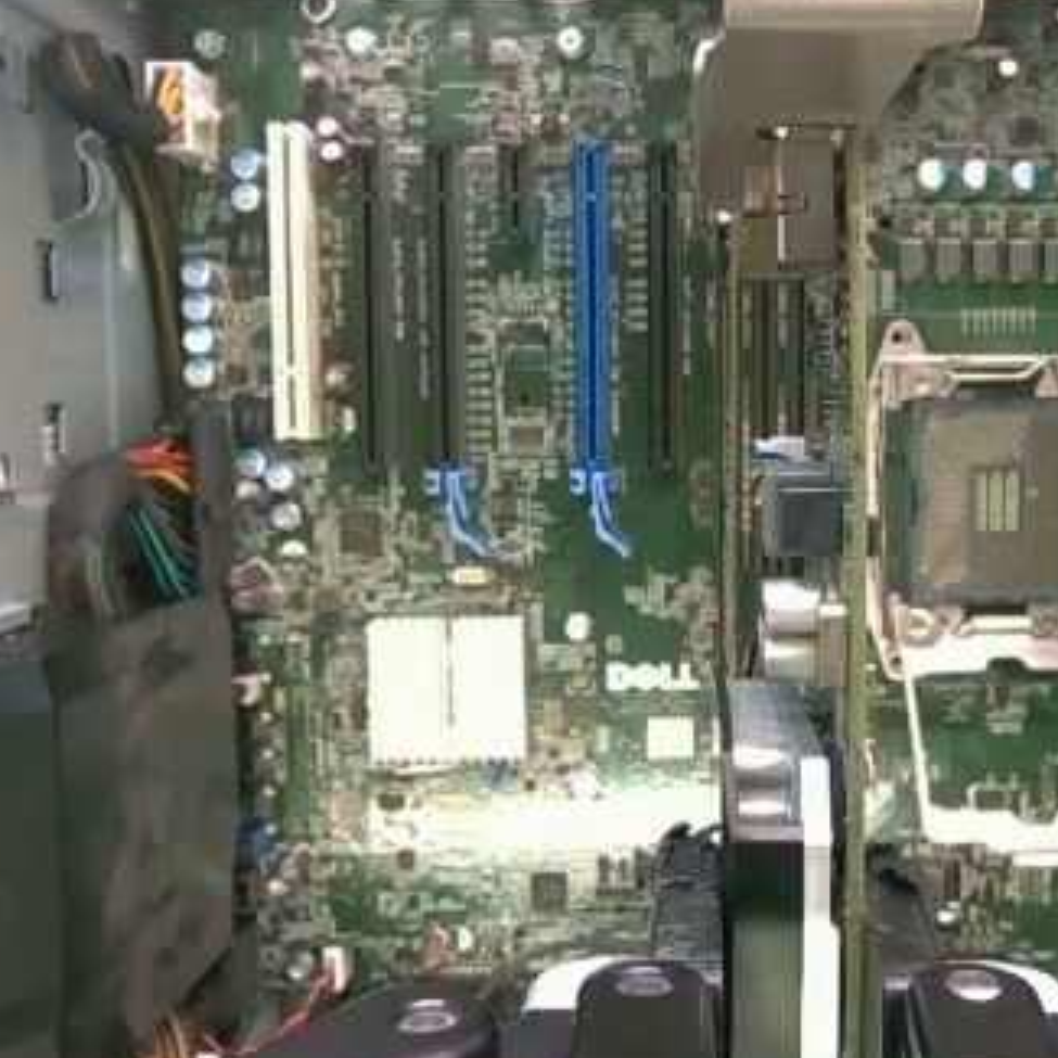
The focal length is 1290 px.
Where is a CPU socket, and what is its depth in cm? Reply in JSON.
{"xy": [997, 447], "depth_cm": 36.8}
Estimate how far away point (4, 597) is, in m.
0.279
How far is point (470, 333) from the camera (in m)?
0.362
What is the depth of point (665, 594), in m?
0.370
